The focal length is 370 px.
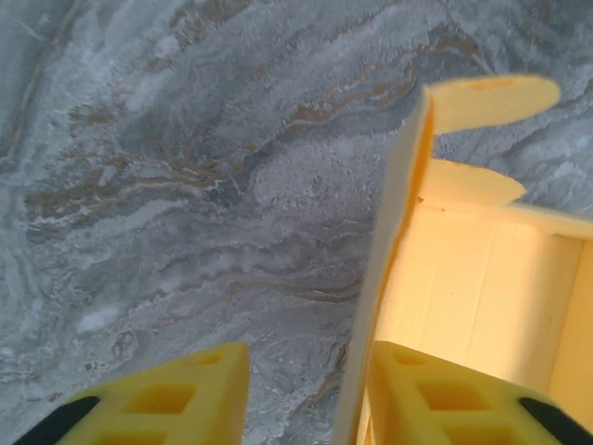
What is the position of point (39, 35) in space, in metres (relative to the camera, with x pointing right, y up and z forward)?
(-0.175, 0.127, 0.251)

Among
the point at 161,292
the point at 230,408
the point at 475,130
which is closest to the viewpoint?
the point at 230,408

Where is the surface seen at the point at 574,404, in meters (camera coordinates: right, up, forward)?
(0.159, -0.104, 0.206)

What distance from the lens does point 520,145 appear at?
0.223m

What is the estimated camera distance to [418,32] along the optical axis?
227mm

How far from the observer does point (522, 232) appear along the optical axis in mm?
221

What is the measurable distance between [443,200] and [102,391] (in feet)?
0.663

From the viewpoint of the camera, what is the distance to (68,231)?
0.824 ft

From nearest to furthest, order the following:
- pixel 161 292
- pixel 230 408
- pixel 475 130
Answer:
pixel 230 408 < pixel 475 130 < pixel 161 292

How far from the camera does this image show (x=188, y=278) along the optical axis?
244 millimetres

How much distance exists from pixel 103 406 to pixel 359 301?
18.5 centimetres

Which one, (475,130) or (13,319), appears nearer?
(475,130)

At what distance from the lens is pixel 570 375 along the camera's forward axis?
0.209 meters

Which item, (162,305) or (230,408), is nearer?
(230,408)

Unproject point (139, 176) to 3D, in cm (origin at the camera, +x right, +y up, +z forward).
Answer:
(-10.5, 3.1, 24.6)

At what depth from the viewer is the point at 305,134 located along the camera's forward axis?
9.26 inches

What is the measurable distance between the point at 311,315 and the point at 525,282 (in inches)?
5.28

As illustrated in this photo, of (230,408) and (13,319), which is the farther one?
(13,319)

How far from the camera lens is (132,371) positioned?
0.249 m

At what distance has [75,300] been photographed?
251 mm

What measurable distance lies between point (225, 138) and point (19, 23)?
165 mm

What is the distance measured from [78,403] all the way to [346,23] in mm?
241

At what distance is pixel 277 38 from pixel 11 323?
26.5 centimetres
